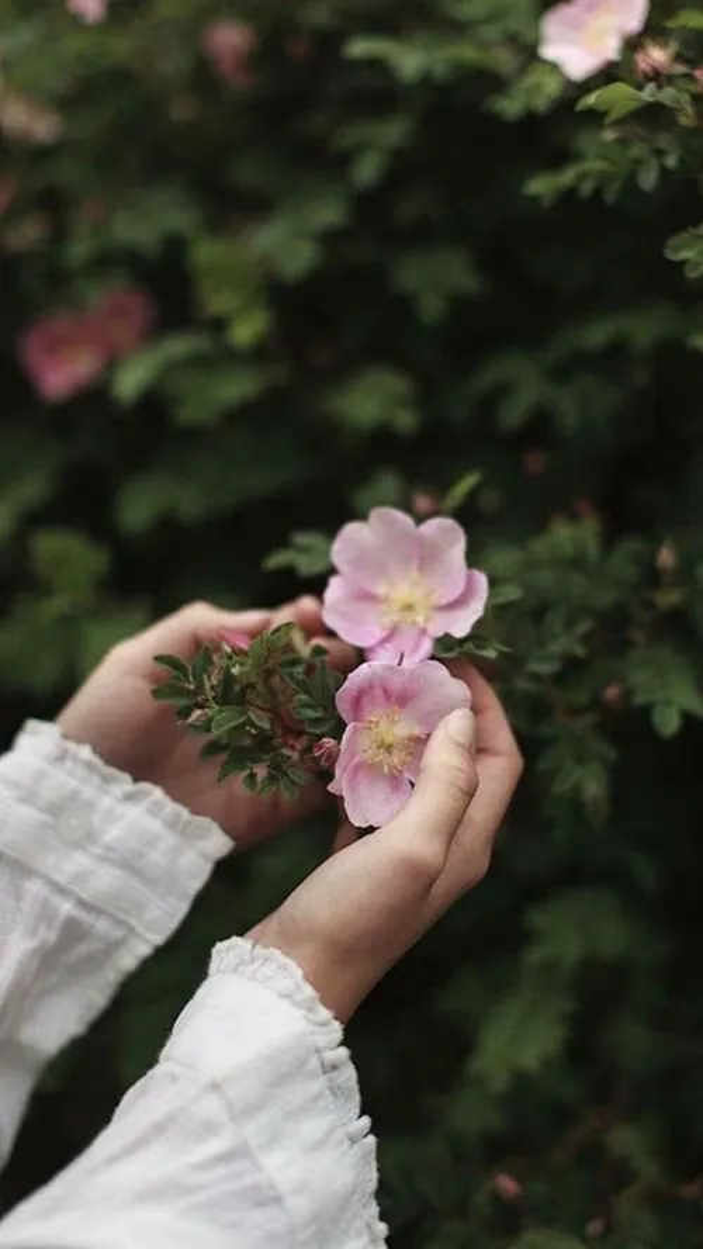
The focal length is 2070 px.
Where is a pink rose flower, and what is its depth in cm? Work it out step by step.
Location: (388, 734)
Opposite edges: (352, 823), (426, 660)
Size in the image = sqrt((426 - 352)^2 + (823 - 660)^2) = 179 px
Actual size: about 6.1 cm
Depth = focal length * actual size / size in the image = 2070 * 6.1 / 179 = 70.5 cm
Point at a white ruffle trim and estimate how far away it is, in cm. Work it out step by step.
Location: (121, 785)
Opposite edges: (23, 729), (228, 850)
Size in the image = sqrt((228 - 23)^2 + (850 - 729)^2) = 238 px
Actual size: about 9.5 cm
Depth = focal length * actual size / size in the image = 2070 * 9.5 / 238 = 82.6 cm
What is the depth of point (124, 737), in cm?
83.7
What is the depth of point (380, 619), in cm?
77.0
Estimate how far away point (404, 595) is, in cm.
76.6
